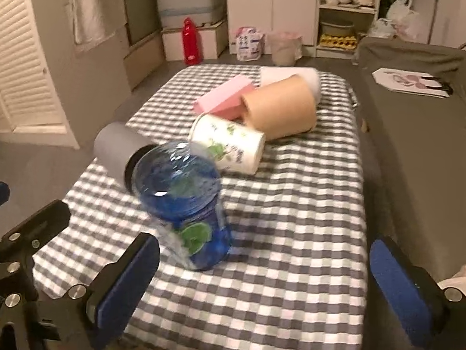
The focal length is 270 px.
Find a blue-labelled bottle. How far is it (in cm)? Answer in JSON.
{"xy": [176, 179], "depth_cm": 18.9}
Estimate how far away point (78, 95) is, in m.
1.123
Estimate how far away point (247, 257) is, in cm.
25.0
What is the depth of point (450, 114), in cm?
84.4
